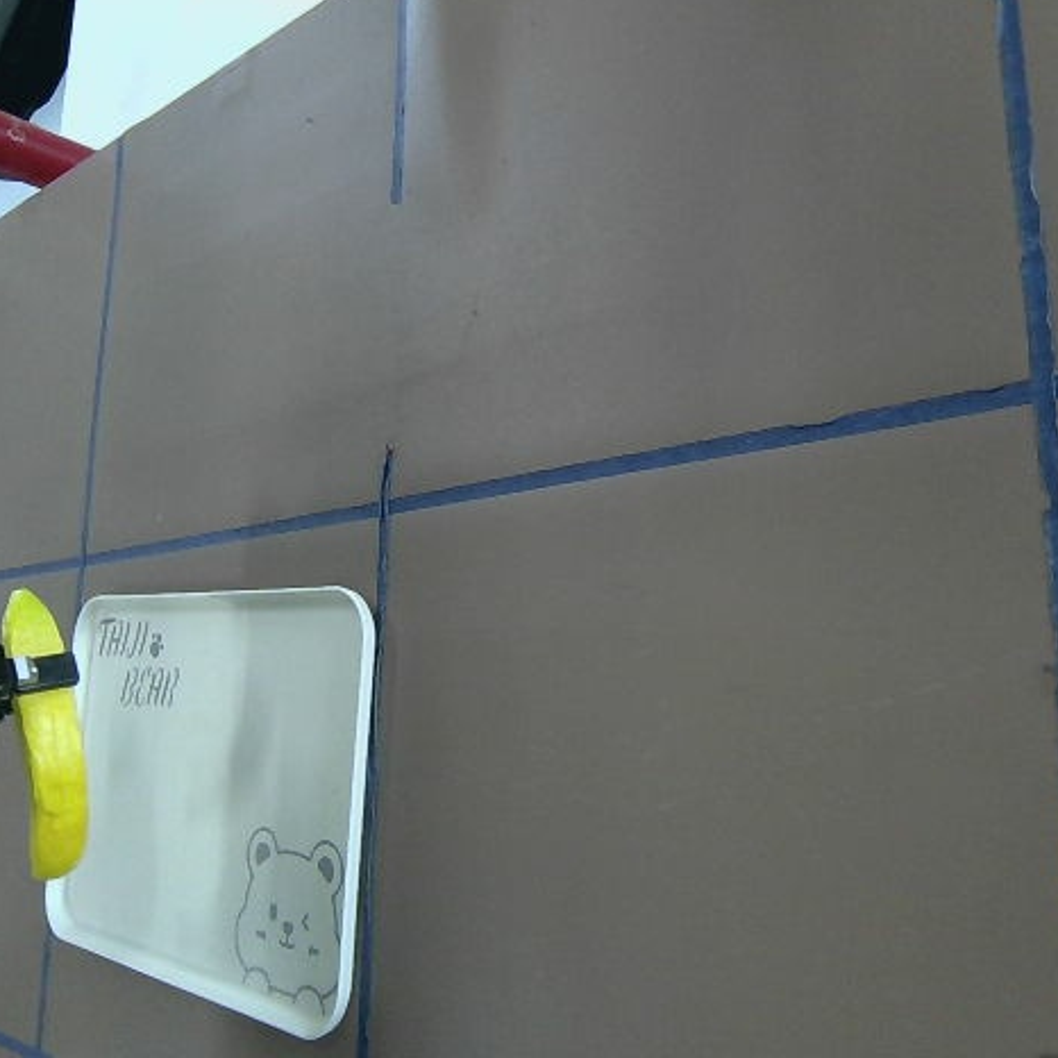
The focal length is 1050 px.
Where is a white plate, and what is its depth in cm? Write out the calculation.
Pixel: (223, 700)
Edge pixels: (194, 993), (225, 592)
Apparent span = √((225 − 194)² + (993 − 592)²) = 402 px
Actual span ≈ 27.0 cm
Distance = focal length × actual span / apparent span = 1050 × 27.0 / 402 = 70.5 cm
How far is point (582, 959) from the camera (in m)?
0.513
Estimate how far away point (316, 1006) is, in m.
0.627
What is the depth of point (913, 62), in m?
0.470
